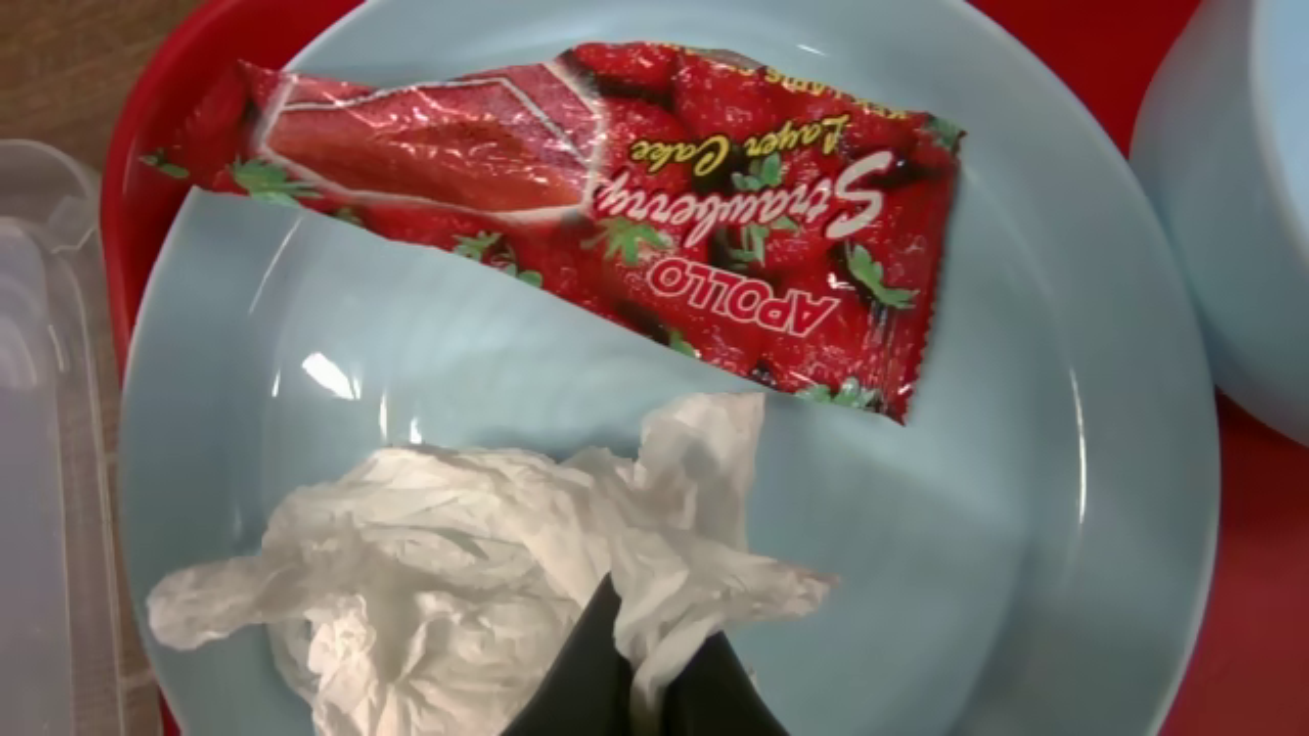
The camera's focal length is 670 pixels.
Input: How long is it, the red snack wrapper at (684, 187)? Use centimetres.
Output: 13.2 centimetres, roughly.
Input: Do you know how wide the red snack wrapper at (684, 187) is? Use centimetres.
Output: Maybe 4.4 centimetres.
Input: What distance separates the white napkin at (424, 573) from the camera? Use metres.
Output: Maybe 0.119 metres.
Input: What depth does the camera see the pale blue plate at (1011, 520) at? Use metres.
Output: Maybe 0.117 metres.
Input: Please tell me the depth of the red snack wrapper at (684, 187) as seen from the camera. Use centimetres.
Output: The red snack wrapper at (684, 187) sits about 11.9 centimetres away.
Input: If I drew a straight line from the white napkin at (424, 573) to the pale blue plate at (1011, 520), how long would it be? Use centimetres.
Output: 10.5 centimetres
